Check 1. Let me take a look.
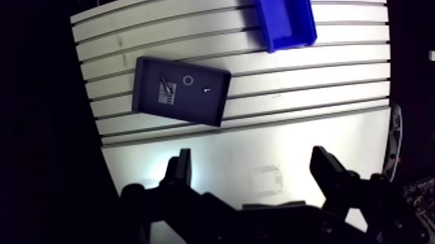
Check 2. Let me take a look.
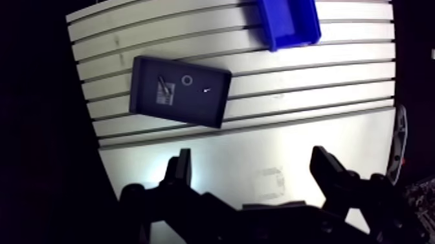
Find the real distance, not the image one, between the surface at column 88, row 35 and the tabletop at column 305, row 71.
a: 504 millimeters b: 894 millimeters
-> a: 504 millimeters
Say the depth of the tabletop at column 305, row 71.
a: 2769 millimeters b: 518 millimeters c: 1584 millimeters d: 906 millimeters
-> b: 518 millimeters
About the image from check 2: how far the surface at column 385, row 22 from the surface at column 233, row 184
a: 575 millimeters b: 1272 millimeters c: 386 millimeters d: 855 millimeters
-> a: 575 millimeters
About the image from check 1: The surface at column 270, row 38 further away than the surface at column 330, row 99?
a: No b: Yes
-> a: No
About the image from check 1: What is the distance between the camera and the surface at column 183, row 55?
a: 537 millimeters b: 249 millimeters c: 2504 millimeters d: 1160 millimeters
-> a: 537 millimeters
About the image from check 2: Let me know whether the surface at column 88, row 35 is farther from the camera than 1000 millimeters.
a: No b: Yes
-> a: No
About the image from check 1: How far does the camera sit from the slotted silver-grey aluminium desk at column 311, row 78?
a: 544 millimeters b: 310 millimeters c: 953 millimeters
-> a: 544 millimeters
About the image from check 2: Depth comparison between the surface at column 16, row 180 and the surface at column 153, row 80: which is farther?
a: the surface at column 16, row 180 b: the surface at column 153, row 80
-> a: the surface at column 16, row 180
